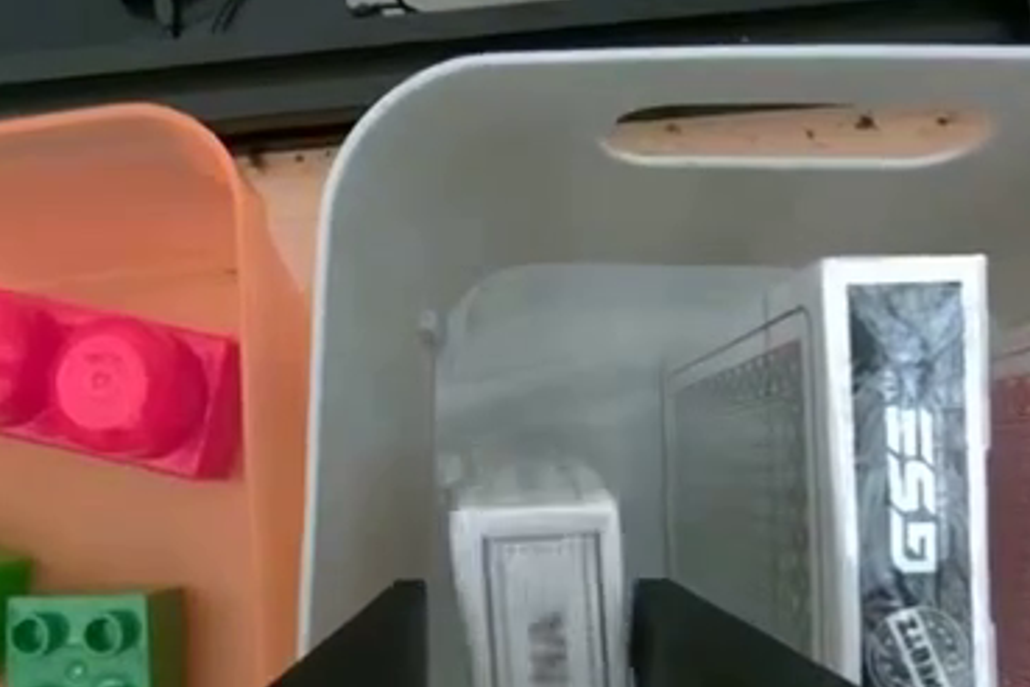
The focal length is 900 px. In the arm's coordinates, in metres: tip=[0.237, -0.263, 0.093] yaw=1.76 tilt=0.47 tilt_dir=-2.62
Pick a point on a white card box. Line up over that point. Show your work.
White card box: pixel (528, 654)
Going straight down, the gripper lands at: (530, 612)
Gap right in the picture ≈ 0.000 m
Gap up in the picture ≈ -0.004 m
Picture right, in the arm's axes = (cos(yaw), sin(yaw)) = (cos(1.76), sin(1.76)) = (-0.188, 0.982)
Picture up, in the arm's axes = (-sin(yaw), cos(yaw)) = (-0.982, -0.188)
Move = gap right × picture right + gap up × picture up = 0.000 × (-0.188, 0.982) + (-0.004) × (-0.982, -0.188) = (0.004, 0.001) m
Target = tip + move = (0.237, -0.263) + (0.004, 0.001) = (0.241, -0.262) m
Distance to move = √(0.004² + 0.001²) = 0.004 m
Lined up already (within 0.02 m)? 0.004 < 0.02, so yes
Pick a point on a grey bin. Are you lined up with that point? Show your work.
Grey bin: pixel (386, 289)
Going straight down, the gripper lands at: (530, 612)
Gap right in the picture ≈ -0.026 m
Gap up in the picture ≈ 0.051 m
Picture right, in the arm's axes = (cos(yaw), sin(yaw)) = (cos(1.76), sin(1.76)) = (-0.188, 0.982)
Picture up, in the arm's axes = (-sin(yaw), cos(yaw)) = (-0.982, -0.188)
Move = gap right × picture right + gap up × picture up = -0.026 × (-0.188, 0.982) + 0.051 × (-0.982, -0.188) = (-0.045, -0.035) m
Target = tip + move = (0.237, -0.263) + (-0.045, -0.035) = (0.192, -0.298) m
Distance to move = √((-0.045)² + (-0.035)²) = 0.057 m
Lined up (within 0.02 m)? 0.057 ≥ 0.02, so no
